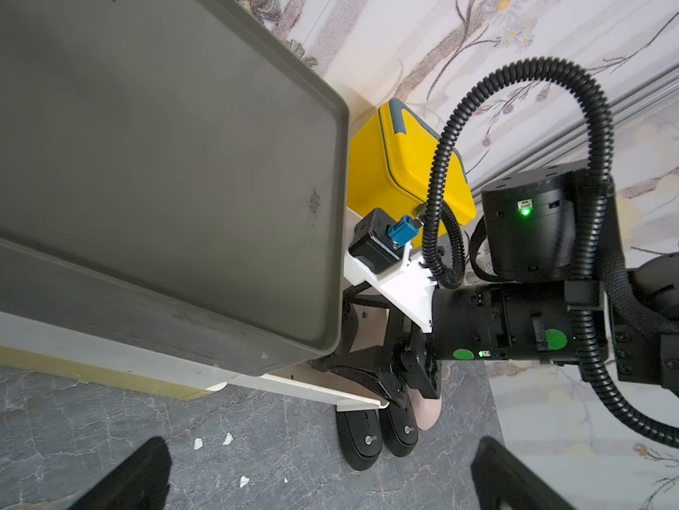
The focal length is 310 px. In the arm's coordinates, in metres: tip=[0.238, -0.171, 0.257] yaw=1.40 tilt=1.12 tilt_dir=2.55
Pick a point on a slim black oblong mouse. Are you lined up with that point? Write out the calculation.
Slim black oblong mouse: at (359, 430)
Where the gripper would land, going straight down: (251, 454)
Offset right in the image ≈ 0.247 m
Offset up in the image ≈ 0.027 m
Image right, in the arm's axes = (cos(yaw), sin(yaw)) = (cos(1.40), sin(1.40)) = (0.170, 0.985)
Image up, in the arm's axes = (-sin(yaw), cos(yaw)) = (-0.985, 0.170)
Move = offset right · image right + offset up · image up = 0.247 · (0.170, 0.985) + 0.027 · (-0.985, 0.170) = (0.015, 0.248) m
Target = tip + move = (0.238, -0.171) + (0.015, 0.248) = (0.253, 0.077) m
Distance to move = √(0.015² + 0.248²) = 0.248 m
Lined up (within 0.02 m)? 0.248 ≥ 0.02, so no
